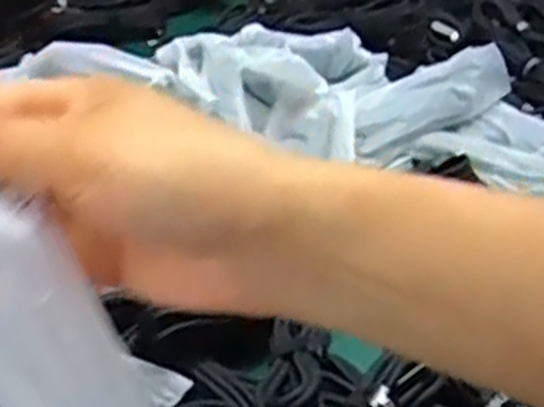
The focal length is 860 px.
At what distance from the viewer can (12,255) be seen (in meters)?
0.257

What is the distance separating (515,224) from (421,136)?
32.0cm

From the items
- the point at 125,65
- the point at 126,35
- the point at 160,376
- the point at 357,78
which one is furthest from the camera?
the point at 126,35

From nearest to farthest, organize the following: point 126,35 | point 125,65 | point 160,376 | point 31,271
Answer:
point 31,271, point 160,376, point 125,65, point 126,35

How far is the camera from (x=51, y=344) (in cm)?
27.0

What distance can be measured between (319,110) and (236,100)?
0.056m

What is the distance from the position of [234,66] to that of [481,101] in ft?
0.568

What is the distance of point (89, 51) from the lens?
60.5cm

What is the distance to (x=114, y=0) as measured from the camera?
0.787 m

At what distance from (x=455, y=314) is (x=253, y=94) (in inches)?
13.77

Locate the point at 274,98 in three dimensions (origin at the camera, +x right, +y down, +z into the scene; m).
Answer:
(0.002, -0.070, 0.586)

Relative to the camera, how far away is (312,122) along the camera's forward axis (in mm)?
571

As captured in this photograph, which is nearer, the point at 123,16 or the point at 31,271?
the point at 31,271

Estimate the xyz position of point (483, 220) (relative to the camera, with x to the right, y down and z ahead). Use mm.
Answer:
(64, 5, 261)

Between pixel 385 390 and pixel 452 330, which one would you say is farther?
pixel 385 390

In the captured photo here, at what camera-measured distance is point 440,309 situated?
0.266 meters

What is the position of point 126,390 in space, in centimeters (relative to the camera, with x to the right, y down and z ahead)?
(-4.8, 6.1, 28.4)

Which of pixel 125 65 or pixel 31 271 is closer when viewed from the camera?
pixel 31 271

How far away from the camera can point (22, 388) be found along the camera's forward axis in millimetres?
273

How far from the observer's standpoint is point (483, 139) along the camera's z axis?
1.940 ft

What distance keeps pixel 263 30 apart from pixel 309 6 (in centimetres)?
7.8

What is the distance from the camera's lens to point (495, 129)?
595 mm

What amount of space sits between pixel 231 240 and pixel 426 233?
0.059 meters
